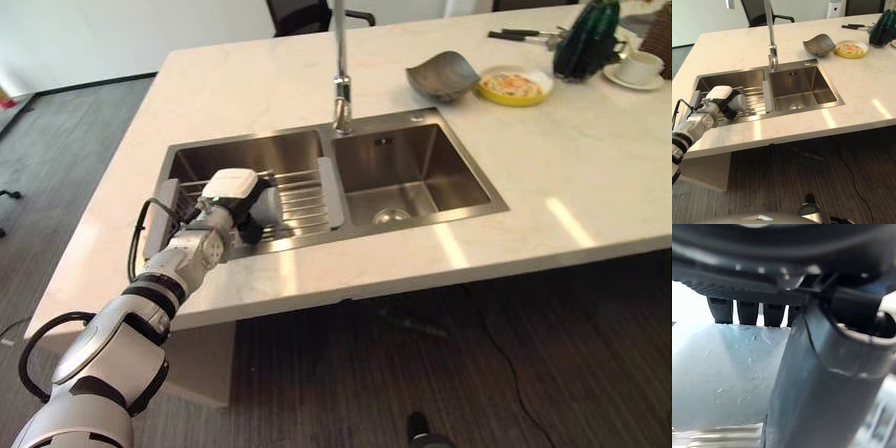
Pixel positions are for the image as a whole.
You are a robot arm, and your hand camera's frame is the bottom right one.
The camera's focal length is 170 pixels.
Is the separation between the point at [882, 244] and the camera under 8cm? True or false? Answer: True
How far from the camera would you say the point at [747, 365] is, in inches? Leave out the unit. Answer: 3.8
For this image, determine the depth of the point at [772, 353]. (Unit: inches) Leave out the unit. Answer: 4.0
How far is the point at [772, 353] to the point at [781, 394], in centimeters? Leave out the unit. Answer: 4.1
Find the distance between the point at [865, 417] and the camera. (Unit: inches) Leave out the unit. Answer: 2.5
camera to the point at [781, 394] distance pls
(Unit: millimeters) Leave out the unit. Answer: 63
